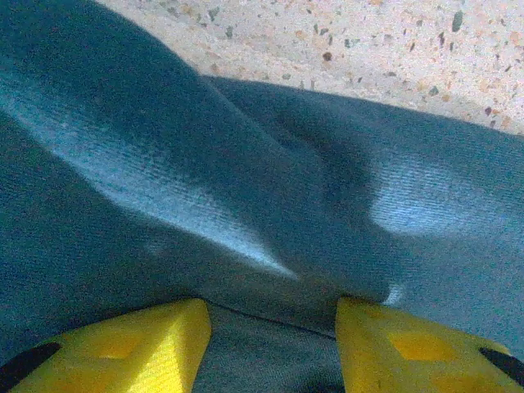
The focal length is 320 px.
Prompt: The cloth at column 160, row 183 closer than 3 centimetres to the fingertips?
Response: no

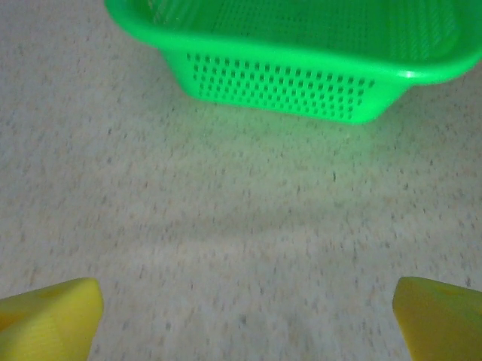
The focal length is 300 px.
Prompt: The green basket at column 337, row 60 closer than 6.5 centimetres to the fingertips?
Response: no

